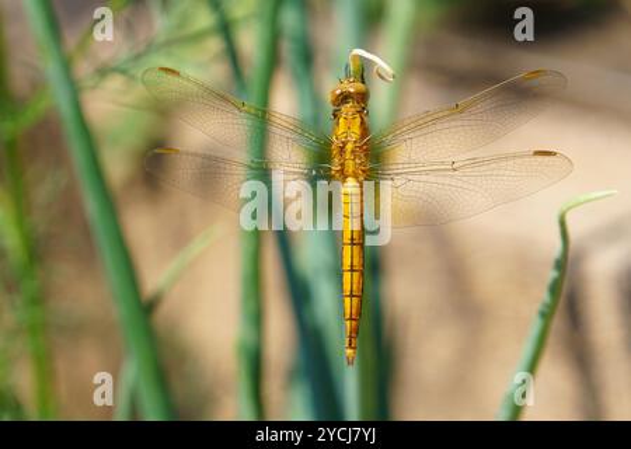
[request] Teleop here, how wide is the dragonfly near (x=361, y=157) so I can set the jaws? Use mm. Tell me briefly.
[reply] To fit around the dragonfly near (x=361, y=157), the fingers should spread 64 millimeters.
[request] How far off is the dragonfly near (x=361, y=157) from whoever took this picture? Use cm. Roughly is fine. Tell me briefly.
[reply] The distance from the camera to the dragonfly near (x=361, y=157) is 24 centimeters.
